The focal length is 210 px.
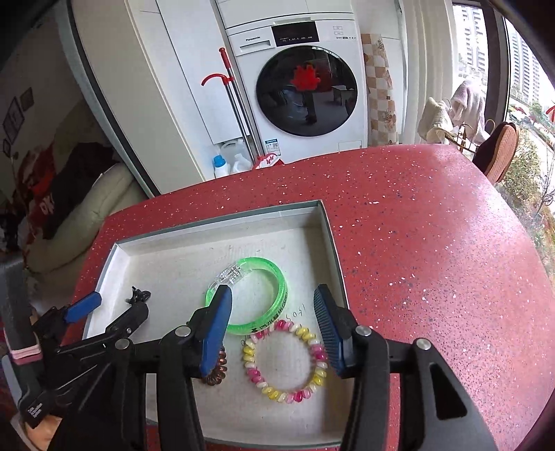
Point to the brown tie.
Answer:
(217, 373)

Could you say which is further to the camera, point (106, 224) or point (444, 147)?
point (106, 224)

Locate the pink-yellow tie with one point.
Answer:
(286, 363)

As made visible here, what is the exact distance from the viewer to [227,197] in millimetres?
311

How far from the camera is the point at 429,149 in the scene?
0.279m

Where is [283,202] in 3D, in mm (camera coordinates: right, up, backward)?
(16, 45, -273)

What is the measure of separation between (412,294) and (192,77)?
1171 mm

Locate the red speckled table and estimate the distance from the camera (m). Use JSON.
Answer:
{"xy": [434, 243], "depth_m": 0.182}

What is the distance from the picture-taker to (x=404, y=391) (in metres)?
0.053

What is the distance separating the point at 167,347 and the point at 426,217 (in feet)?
0.890

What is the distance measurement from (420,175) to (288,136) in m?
0.921

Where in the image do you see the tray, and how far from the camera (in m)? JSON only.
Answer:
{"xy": [330, 243], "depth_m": 0.179}

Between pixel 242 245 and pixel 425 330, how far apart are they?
0.207m

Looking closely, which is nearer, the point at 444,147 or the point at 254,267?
the point at 254,267

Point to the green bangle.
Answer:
(258, 295)

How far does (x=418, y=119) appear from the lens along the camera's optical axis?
0.734 m

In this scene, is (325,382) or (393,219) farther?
(393,219)

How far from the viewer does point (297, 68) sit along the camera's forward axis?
75.2 cm

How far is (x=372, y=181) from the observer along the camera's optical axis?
26.0cm

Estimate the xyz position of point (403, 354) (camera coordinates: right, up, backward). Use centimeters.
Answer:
(5.3, -4.7, -6.4)

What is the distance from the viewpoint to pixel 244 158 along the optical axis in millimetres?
1087

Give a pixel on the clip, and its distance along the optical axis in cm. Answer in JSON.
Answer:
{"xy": [139, 296], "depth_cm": 20.5}

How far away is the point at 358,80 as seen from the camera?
775 mm
